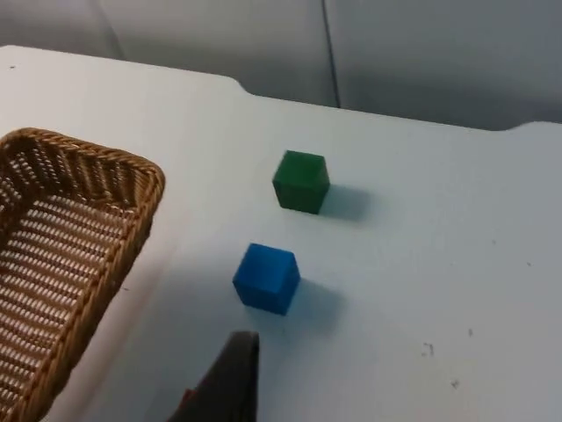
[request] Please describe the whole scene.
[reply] A white tabletop with a few small marks fills most of the view, with a grey surface behind it. A green cube and a blue cube sit near the middle, and a brown woven basket is partly in view on the left. A dark, blurry gripper reaches in from the bottom, with a small reddish-orange bit of something beside it.
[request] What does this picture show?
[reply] It shows a green cube and a blue cube on a white table, with a brown basket at the left and a dark gripper at the bottom.
[request] Which is at a greater distance from the camera, the point at 305,149 or the blue cube located at 266,280? Answer in a sentence.
[reply] Between the point at 305,149 and the blue cube located at 266,280, the object deeper in the scene is the point at 305,149.
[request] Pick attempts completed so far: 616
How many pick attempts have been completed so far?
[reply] 616 pick attempts have been completed so far.
[request] depth from camera for the point at 507,397
Round it. Answer in a sentence.
[reply] The point at 507,397 lies at roughly 48 centimeters from the camera.
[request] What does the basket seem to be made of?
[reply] It seems to be made of woven wicker.
